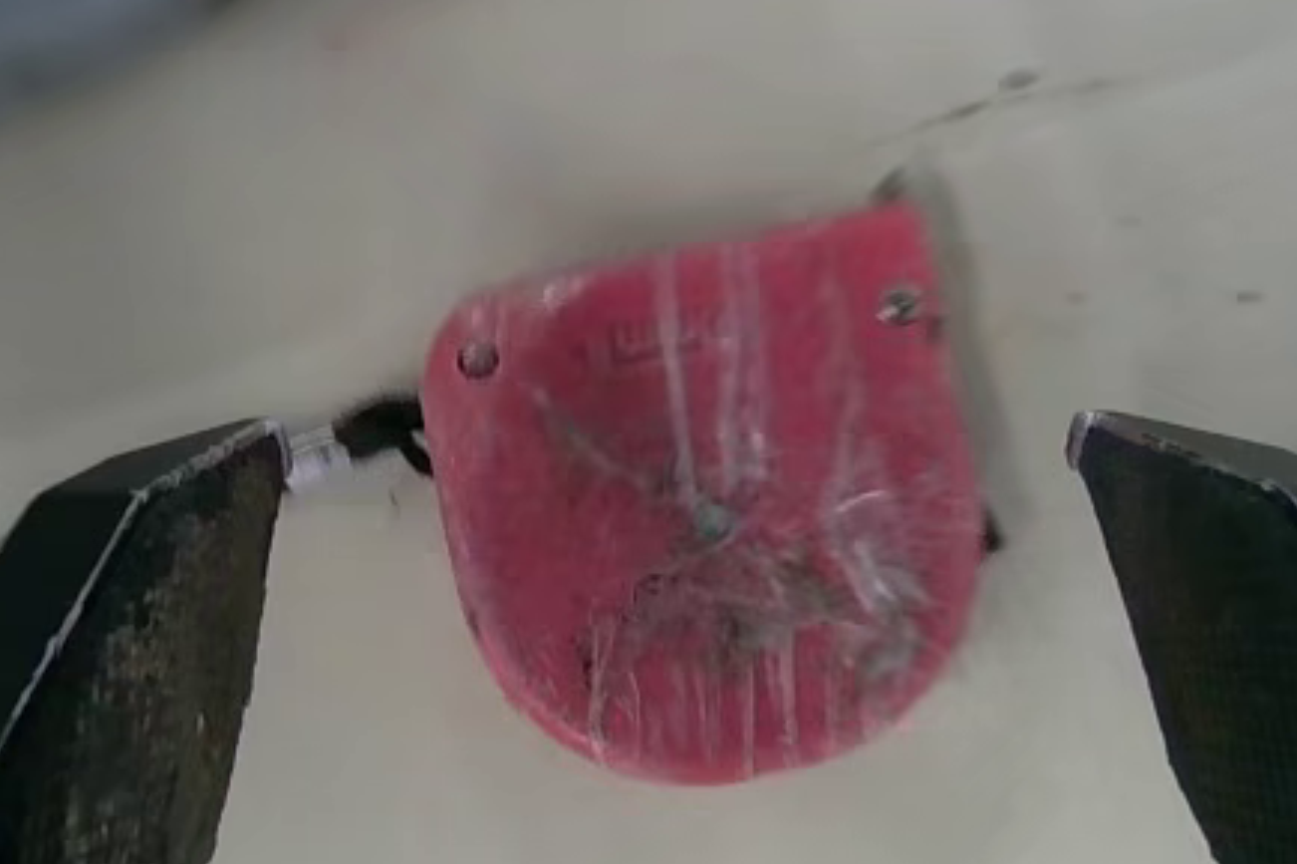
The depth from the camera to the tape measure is 11.5 cm.
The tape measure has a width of 5.2 cm.
